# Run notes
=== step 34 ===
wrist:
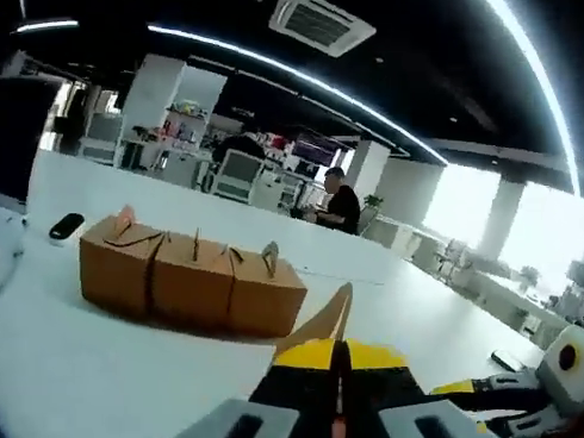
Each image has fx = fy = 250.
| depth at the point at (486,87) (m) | 2.03 |
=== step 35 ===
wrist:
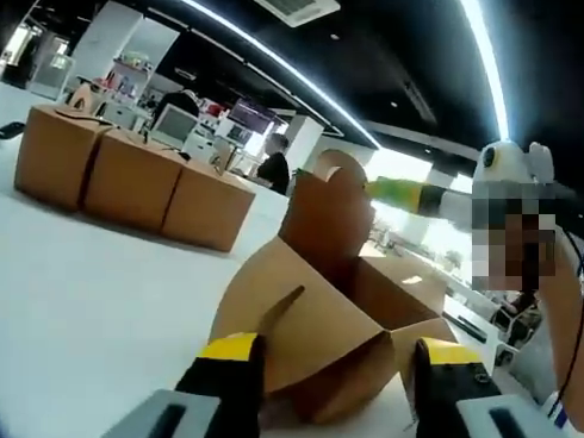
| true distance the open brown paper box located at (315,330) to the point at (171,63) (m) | 6.68 |
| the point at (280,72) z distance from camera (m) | 4.30 |
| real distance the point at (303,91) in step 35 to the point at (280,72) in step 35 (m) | 0.68 |
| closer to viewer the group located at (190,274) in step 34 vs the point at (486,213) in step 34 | group located at (190,274) in step 34 |
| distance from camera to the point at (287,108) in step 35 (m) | 5.82 |
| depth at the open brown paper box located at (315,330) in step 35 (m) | 0.11 |
